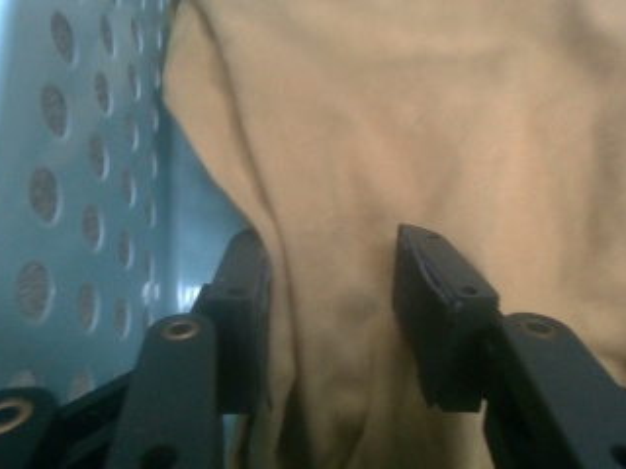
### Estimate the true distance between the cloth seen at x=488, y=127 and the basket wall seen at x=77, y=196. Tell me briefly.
Looks like 0.105m.

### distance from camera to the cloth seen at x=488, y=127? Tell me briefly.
Roughly 0.121m from the viewpoint.

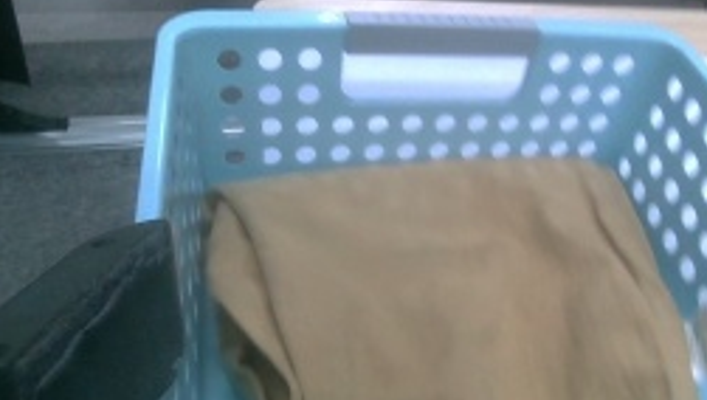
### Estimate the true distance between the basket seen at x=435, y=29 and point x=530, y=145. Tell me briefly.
Looks like 0.079m.

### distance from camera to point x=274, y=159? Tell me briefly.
Roughly 0.266m from the viewpoint.

